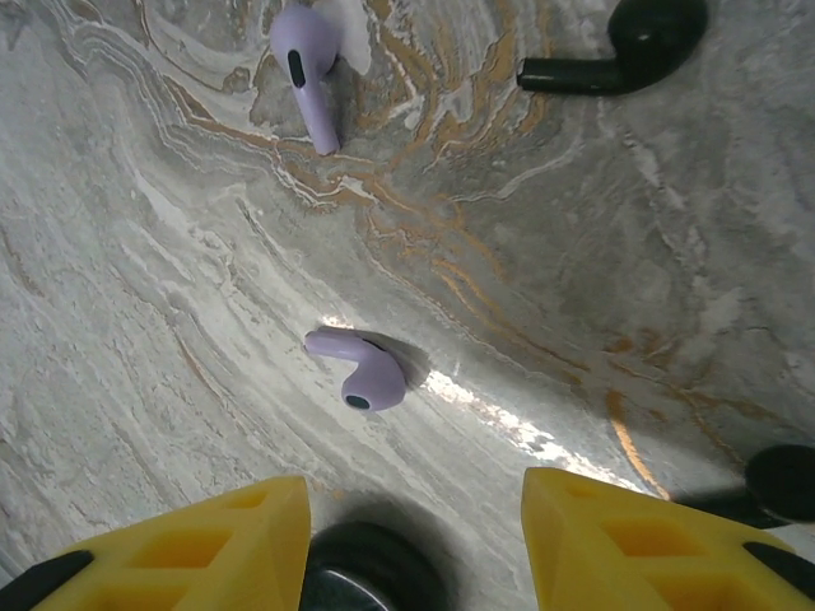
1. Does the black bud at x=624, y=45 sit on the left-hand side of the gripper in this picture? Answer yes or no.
no
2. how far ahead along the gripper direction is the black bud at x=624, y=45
approx. 2.8 cm
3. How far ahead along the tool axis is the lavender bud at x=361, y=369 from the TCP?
approx. 3.6 cm
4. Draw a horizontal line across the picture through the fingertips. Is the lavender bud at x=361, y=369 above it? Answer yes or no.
yes
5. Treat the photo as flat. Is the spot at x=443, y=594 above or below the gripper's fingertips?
below
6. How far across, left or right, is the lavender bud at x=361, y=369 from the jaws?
left 1.3 cm
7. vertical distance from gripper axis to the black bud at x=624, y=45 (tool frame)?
up 7.6 cm
